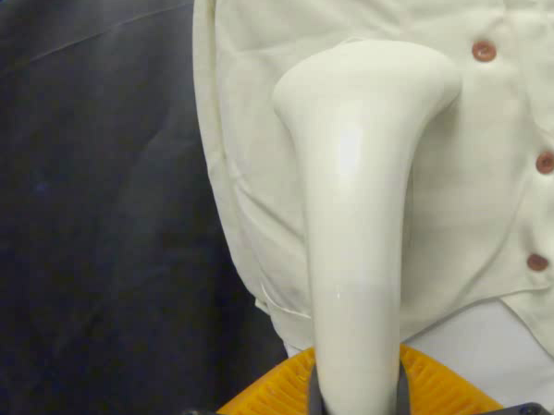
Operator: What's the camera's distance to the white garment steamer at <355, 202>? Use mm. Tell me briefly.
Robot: The depth is 99 mm.
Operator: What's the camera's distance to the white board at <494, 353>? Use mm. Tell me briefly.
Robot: The depth is 178 mm.
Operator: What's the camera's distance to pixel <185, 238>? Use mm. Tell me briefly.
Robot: The depth is 406 mm.
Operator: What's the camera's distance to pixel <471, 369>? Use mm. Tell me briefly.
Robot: The depth is 192 mm.
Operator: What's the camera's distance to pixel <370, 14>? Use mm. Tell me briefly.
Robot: The depth is 144 mm.
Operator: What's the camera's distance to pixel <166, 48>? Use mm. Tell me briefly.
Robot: The depth is 352 mm.
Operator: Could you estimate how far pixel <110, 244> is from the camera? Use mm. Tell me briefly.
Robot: It's roughly 355 mm from the lens.
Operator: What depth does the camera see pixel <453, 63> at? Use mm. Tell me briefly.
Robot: The camera is 132 mm from pixel <453, 63>.
